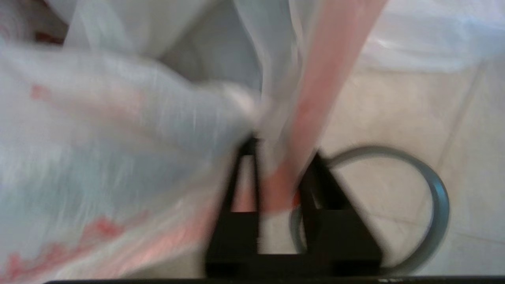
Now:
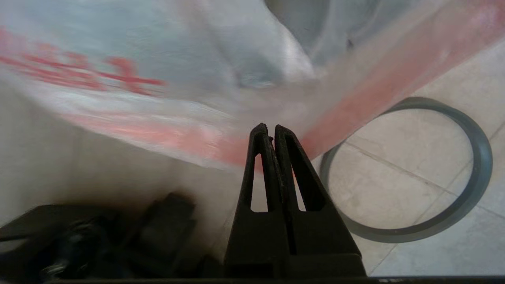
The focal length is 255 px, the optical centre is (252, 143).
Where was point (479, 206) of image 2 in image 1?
[450, 230]
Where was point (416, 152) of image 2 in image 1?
[376, 194]
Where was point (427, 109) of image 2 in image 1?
[374, 154]
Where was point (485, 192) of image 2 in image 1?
[451, 216]
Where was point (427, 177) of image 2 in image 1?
[394, 215]
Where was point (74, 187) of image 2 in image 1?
out of view
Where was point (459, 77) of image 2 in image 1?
[392, 121]
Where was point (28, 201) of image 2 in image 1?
out of view
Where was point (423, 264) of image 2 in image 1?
out of view
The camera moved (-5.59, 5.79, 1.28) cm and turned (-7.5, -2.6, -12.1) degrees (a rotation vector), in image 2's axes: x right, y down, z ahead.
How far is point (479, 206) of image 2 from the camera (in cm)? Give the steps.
Match in image 1: (450, 230)
Lens distortion: small
With the camera's turn undone = (450, 230) rotated by (7.5, 2.6, 12.1) degrees = (440, 236)
Parallax in x = 440 - 479 = -39 px
Pixels from centre = 440 - 252 = 188 px
Depth = (focal length * move right - pixels from centre * move ahead) / parallax = (255 * (-5.59) - 188 * 1.28) / (-39) = (-1425.45 - 240.64) / (-39) = -1666.09 / (-39) = 42.7 cm
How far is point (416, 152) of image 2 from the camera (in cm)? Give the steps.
Match in image 1: (376, 194)
Lens distortion: small
With the camera's turn undone = (376, 194) rotated by (7.5, 2.6, 12.1) degrees = (377, 187)
Parallax in x = 377 - 416 = -39 px
Pixels from centre = 377 - 252 = 125 px
Depth = (focal length * move right - pixels from centre * move ahead) / parallax = (255 * (-5.59) - 125 * 1.28) / (-39) = (-1425.45 - 160) / (-39) = -1585.45 / (-39) = 40.7 cm
